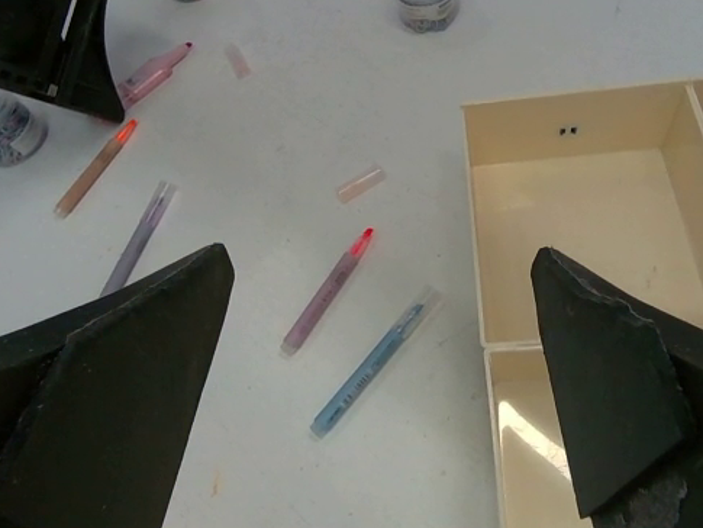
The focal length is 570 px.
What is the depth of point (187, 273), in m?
0.12
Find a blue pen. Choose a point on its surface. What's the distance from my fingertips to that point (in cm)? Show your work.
Where the fingertips would meet: pixel (380, 261), depth ≈ 14.9 cm
Blue pen: pixel (341, 401), depth ≈ 36.1 cm
Ahead = object depth − fingertip depth = 36.1 − 14.9 = 21.2 cm
Right of the fingertips ≈ -3.4 cm
Down from the fingertips ≈ 11.2 cm
Straight-line distance = √(ahead² + right² + down²) = √(21.2² + (-3.4)² + 11.2²) = 24.2 cm
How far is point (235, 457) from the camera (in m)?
0.36
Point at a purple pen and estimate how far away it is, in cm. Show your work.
Position in the image: (322, 299)
Opposite edges: (286, 351), (372, 229)
Size in the image = √((372 − 286)² + (351 − 229)²) = 149 px
True size ≈ 10.6 cm
Distance = focal length × true size / size in the image = 570 × 10.6 / 149 = 40.6 cm
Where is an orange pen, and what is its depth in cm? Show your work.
Position in the image: (87, 179)
Opposite edges: (57, 215), (135, 120)
Size in the image = √((135 − 57)² + (215 − 120)²) = 123 px
True size ≈ 10.7 cm
Distance = focal length × true size / size in the image = 570 × 10.7 / 123 = 49.6 cm
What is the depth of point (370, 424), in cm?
35.9
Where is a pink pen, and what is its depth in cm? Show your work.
Position in the image: (154, 70)
Opposite edges: (122, 97), (190, 43)
Size in the image = √((190 − 122)² + (97 − 43)²) = 87 px
True size ≈ 8.5 cm
Distance = focal length × true size / size in the image = 570 × 8.5 / 87 = 55.7 cm
